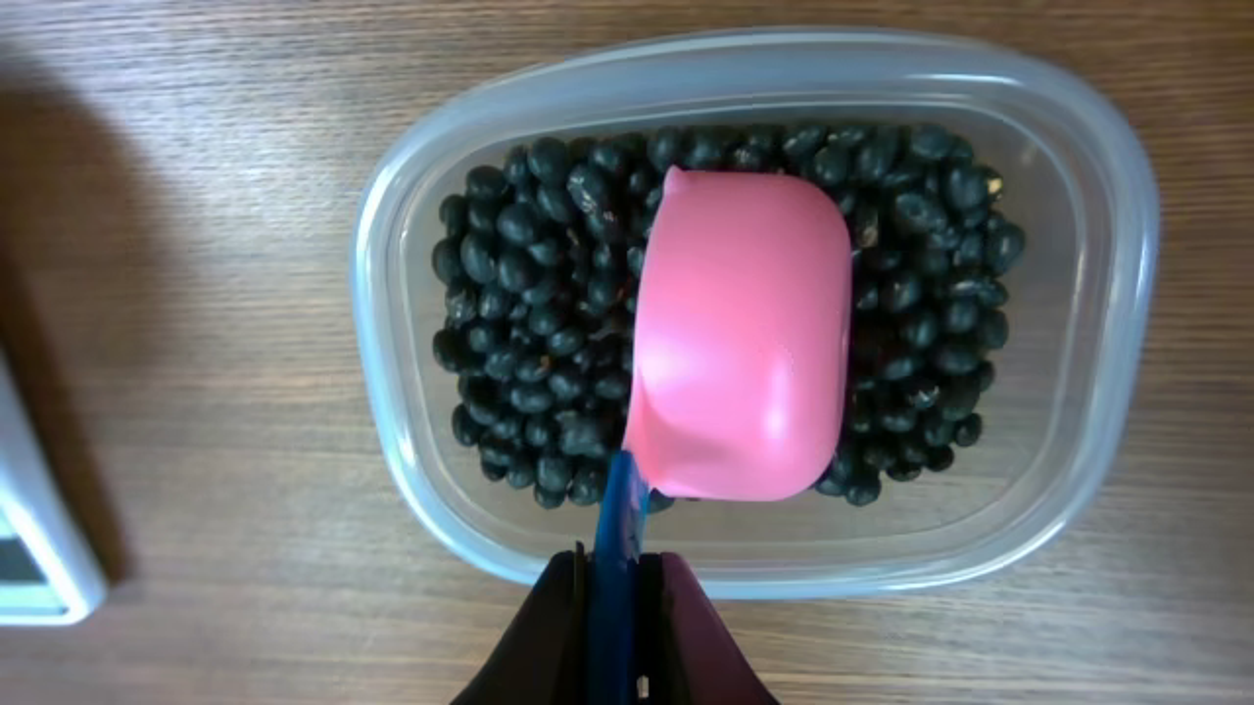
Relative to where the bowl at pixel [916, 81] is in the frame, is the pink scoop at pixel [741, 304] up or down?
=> Down
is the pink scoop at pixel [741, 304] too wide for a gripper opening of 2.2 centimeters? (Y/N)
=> Y
